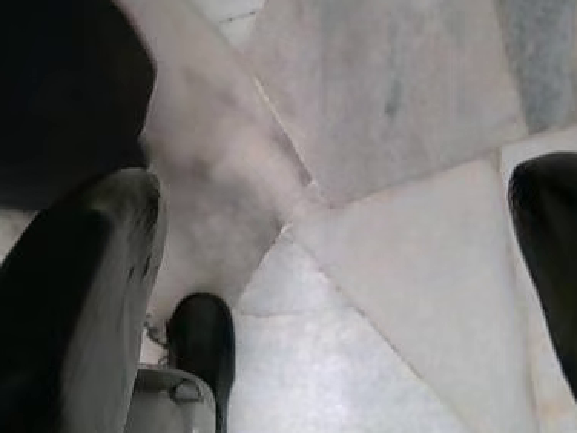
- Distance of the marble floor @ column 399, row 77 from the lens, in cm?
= 63.7
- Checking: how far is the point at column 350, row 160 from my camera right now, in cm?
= 63.6
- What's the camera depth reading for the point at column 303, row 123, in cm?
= 62.9
